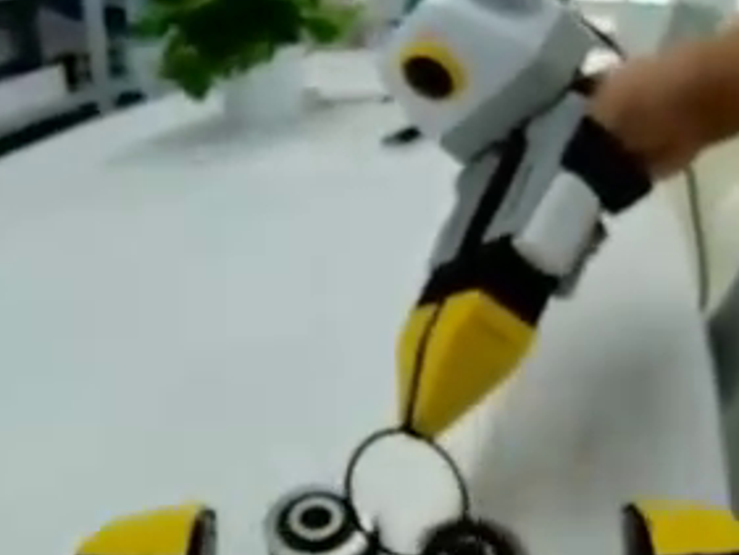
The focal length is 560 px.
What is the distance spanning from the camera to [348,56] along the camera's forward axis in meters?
1.619

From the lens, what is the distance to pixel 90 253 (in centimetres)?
48.1

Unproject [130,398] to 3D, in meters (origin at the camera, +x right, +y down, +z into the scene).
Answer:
(-0.137, 0.070, 0.294)

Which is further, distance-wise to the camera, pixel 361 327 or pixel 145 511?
pixel 361 327

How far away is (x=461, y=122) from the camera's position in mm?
225

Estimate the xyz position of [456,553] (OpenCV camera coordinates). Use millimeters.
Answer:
(29, 96, 175)

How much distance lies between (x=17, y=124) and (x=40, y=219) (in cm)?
189.0

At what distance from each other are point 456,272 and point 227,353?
0.174m

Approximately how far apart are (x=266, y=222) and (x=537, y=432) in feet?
1.099

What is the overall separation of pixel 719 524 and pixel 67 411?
1.035 feet

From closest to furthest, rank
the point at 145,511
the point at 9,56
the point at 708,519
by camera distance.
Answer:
the point at 708,519 → the point at 145,511 → the point at 9,56

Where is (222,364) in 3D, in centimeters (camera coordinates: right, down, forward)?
(-8.7, 5.1, 31.8)

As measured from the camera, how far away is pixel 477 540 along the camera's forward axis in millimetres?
179

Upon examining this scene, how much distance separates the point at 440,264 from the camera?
22.2 cm

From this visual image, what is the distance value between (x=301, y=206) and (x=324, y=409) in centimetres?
28.9

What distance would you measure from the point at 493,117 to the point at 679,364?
179 millimetres

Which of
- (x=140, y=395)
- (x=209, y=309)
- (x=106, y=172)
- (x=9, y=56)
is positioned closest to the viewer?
(x=140, y=395)

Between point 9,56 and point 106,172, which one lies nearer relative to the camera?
point 106,172

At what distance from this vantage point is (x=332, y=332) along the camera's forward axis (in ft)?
1.116

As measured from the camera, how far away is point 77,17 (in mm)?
2396

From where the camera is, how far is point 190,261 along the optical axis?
17.60 inches

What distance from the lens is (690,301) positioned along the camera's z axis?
0.327 metres

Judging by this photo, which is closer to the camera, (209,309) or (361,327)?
(361,327)
